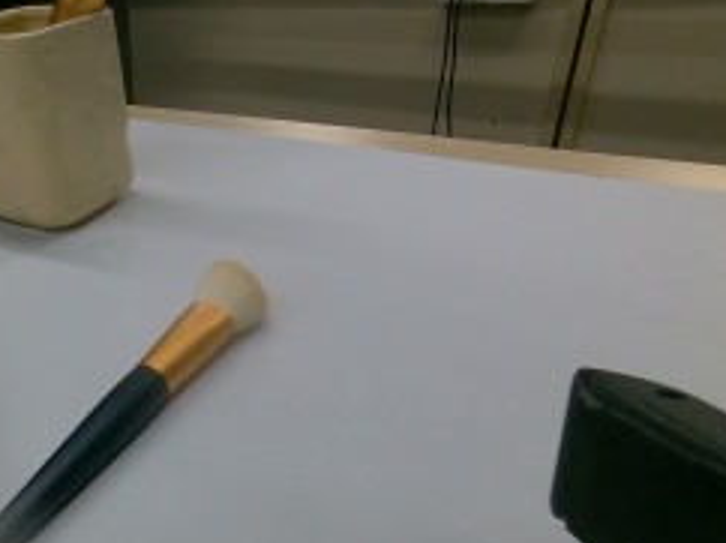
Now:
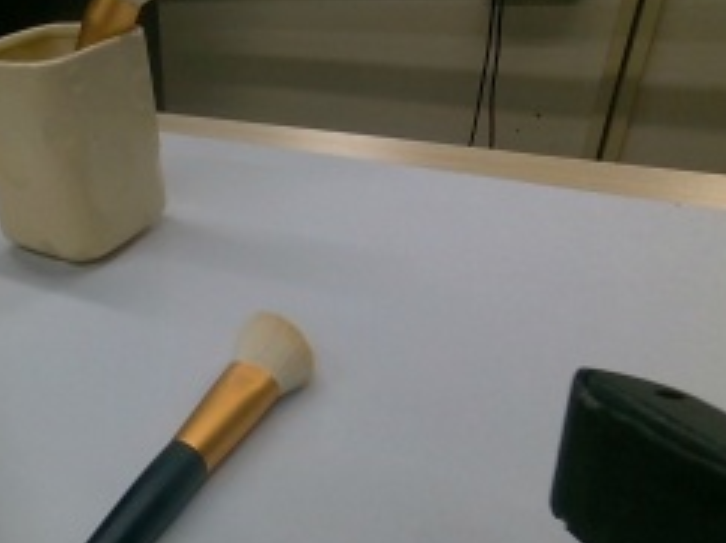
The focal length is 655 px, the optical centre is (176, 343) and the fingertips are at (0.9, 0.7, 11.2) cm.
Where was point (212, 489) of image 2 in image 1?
[174, 410]
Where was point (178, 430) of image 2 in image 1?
[144, 355]
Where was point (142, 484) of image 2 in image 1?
[108, 402]
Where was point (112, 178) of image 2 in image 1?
[82, 147]
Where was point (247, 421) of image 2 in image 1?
[207, 351]
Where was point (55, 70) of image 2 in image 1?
[29, 43]
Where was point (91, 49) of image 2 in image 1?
[63, 25]
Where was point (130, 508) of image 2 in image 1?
[96, 423]
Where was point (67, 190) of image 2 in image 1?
[40, 157]
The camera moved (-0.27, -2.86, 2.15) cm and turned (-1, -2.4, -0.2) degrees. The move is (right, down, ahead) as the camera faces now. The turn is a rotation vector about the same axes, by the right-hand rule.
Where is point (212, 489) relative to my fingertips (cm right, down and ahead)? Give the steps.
In image 1: (174, 410)
Lens distortion: small
Corrected for the turn = (174, 410) rotated by (1, 2.4, 0.2) degrees = (201, 399)
Shift in y = 399 - 489 = -90 px
Pixels from centre = 399 - 343 = 56 px
Depth = (focal length · move down - pixels from centre · move ahead) / shift = (655 · (-2.86) - 56 · 2.15) / (-90) = (-1873.3 - 120.4) / (-90) = -1993.7 / (-90) = 22.2 cm
Right of the camera = (x - centre x) · depth / focal length = (212 - 176) · 22.2 / 655 = 1.2 cm
Down from the camera = (y - centre y) · depth / focal length = (489 - 343) · 22.2 / 655 = 4.9 cm
From the fingertips = (right, down, depth) - fingertips = (1.2, 4.9, 22.2) - (0.9, 0.7, 11.2) = (0.3, 4.2, 11.0) cm
Between the fingers? no
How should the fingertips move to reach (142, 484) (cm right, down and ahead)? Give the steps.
In image 1: (108, 402)
Lens distortion: small
Corrected for the turn = (108, 402) rotated by (1, 2.4, 0.2) degrees = (136, 390)
Shift in y = 390 - 484 = -94 px
Pixels from centre = 390 - 343 = 47 px
Depth = (focal length · move down - pixels from centre · move ahead) / shift = (655 · (-2.86) - 47 · 2.15) / (-94) = (-1873.3 - 101.05) / (-94) = -1974.35 / (-94) = 21.0 cm
Right of the camera = (x - centre x) · depth / focal length = (142 - 176) · 21.0 / 655 = -1.1 cm
Down from the camera = (y - centre y) · depth / focal length = (484 - 343) · 21.0 / 655 = 4.5 cm
From the fingertips = (right, down, depth) - fingertips = (-1.1, 4.5, 21.0) - (0.9, 0.7, 11.2) = (-2.0, 3.8, 9.8) cm
Between the fingers? no
